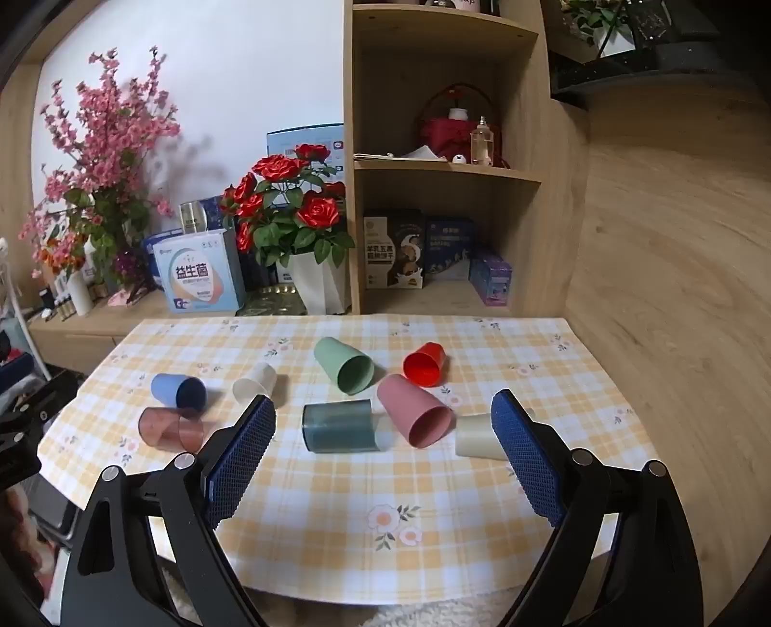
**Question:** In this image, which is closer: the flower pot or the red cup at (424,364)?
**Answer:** The red cup

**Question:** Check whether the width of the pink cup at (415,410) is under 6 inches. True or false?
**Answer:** True

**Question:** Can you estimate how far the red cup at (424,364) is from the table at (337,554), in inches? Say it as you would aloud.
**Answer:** Thirteen inches

